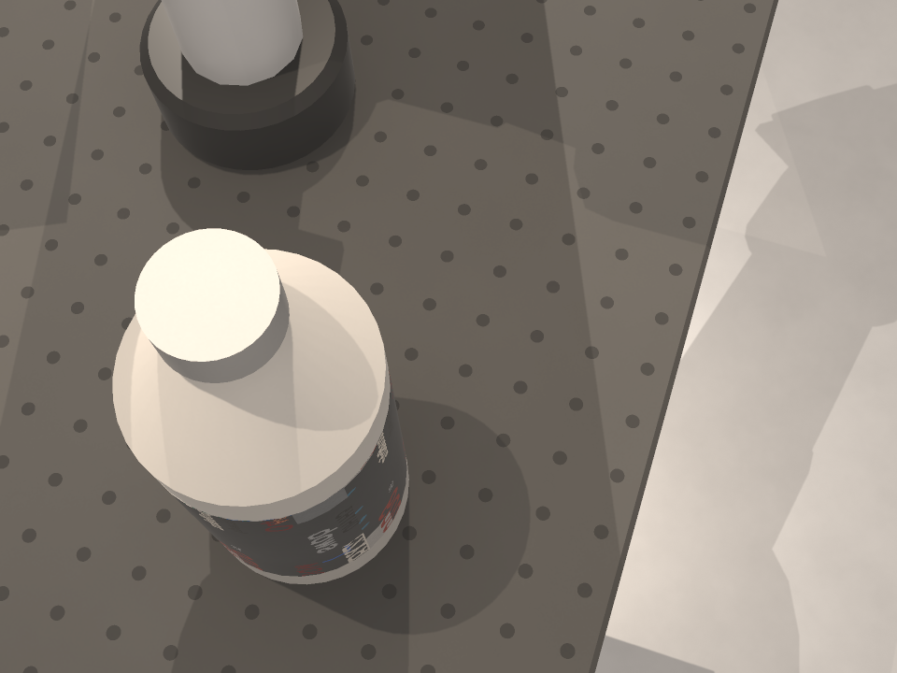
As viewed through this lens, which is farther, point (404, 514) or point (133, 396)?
point (404, 514)

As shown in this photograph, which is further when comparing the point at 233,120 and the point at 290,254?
the point at 233,120

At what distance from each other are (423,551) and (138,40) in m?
0.23

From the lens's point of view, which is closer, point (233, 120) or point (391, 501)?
point (391, 501)

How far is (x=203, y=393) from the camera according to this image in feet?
0.81

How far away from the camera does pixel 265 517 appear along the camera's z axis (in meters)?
0.28

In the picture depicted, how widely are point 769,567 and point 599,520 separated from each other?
78.1 cm

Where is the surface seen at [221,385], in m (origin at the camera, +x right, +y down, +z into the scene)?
(-0.049, 0.011, 0.245)

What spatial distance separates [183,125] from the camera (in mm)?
401

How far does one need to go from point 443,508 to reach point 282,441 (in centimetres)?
12.6

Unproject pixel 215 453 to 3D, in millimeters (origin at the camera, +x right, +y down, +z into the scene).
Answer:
(-53, 26, 256)

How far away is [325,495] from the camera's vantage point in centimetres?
27.8

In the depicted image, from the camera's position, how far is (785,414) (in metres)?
1.15

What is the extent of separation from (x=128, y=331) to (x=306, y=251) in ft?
0.45

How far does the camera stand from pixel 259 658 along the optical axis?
0.36 meters

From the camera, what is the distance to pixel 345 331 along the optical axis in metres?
0.27

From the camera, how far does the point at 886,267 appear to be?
120.4cm
